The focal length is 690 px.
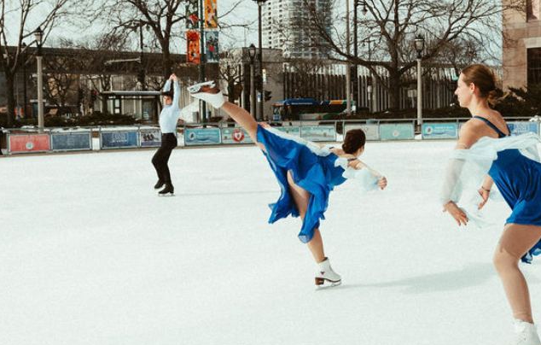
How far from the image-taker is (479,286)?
5.60m

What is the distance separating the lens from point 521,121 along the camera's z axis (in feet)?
96.9

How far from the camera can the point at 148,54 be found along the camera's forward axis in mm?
51263

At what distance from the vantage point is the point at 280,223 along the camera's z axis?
9240mm

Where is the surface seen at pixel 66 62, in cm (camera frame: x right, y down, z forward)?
(-1806, -977, 6270)

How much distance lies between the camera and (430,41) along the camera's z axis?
36095mm

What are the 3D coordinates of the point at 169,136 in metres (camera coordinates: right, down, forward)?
(-1.81, -0.66, 12.62)

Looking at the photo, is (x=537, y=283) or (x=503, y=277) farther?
(x=537, y=283)

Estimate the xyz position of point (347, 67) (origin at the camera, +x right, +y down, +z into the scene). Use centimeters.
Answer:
(430, -583, 3812)

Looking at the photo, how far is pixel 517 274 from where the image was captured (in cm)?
382

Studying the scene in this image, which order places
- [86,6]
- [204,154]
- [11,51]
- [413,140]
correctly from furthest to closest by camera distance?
[11,51]
[86,6]
[413,140]
[204,154]

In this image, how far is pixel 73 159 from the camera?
929 inches

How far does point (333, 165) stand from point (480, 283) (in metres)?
1.58

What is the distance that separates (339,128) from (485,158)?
1184 inches

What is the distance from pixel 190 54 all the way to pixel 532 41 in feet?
121

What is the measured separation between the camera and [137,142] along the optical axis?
2799 cm

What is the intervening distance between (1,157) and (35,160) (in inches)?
99.5

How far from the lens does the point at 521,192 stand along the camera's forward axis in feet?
12.4

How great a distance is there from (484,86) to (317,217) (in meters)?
2.01

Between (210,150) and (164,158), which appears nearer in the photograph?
(164,158)

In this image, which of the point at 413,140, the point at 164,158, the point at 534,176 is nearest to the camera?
the point at 534,176

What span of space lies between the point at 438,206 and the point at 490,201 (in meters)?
1.23

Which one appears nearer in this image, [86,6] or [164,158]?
[164,158]
